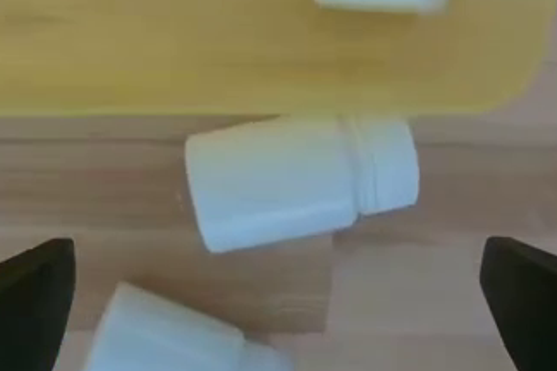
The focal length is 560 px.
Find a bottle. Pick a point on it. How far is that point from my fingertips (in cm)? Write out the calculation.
Where the fingertips would meet: pixel (282, 258), depth ≈ 10.9 cm
Bottle: pixel (287, 174), depth ≈ 16.9 cm
Forward = object depth − fingertip depth = 16.9 − 10.9 = 6.0 cm
Right of the fingertips ≈ 0.8 cm
Down from the fingertips ≈ -1.5 cm
Distance = √(forward² + right² + down²) = √(6.0² + 0.8² + (-1.5)²) = 6.2 cm
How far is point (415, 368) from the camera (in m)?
0.231
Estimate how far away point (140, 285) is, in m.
0.219
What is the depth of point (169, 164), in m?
0.208
